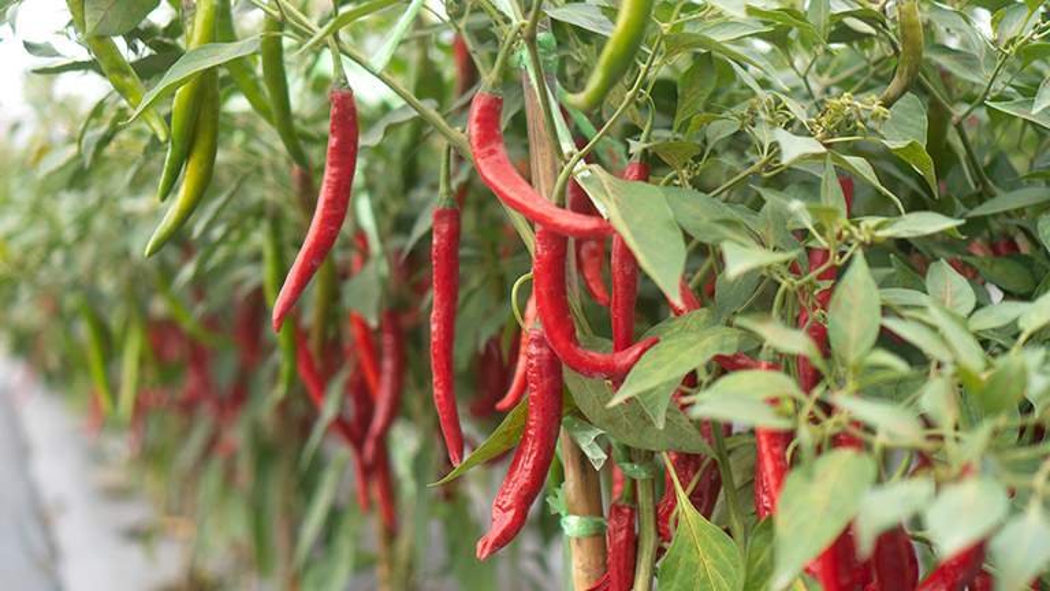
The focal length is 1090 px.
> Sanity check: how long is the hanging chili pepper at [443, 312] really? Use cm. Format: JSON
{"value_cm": 14.6}
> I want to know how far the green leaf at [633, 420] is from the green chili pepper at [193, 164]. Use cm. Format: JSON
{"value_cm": 24.1}
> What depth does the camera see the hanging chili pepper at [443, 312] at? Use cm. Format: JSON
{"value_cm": 50.4}
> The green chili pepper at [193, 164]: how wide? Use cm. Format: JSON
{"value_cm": 1.3}
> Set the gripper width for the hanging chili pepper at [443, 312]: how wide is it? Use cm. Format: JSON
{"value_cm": 1.1}
